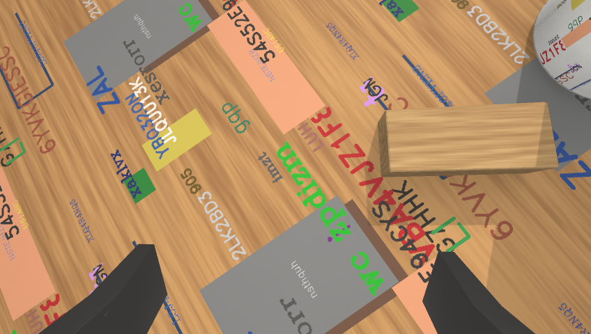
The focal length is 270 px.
What's the range from the camera to the block seen at (x=467, y=140)? Round it. Answer in a sentence.
It's 5 inches away.
From where this photo was taken, how far away is pixel (x=334, y=81)? Round it. Tell me briefly.
Approximately 6 inches.
Under 4 inches from the camera, pixel (x=327, y=99)? Answer yes or no.
No
What's the z-distance of pixel (x=303, y=296) from the camera? Round it. Tell me briefly.
6 inches from the camera.
How far does pixel (x=382, y=264) lie from the point of view of this shot? Round it. Answer in a sentence.
I'd estimate 6 inches.
Which lies at the greater depth: pixel (x=586, y=185) or pixel (x=27, y=284)? Answer in a sentence.
I'd go with pixel (x=27, y=284).
Are the camera and pixel (x=279, y=238) more than 3 inches apart? Answer yes or no.
Yes
Estimate, in the real 3D scene, the distance from the block seen at (x=467, y=140) to pixel (x=586, y=185). Round it. Tell me briefly.
Around 3 inches.
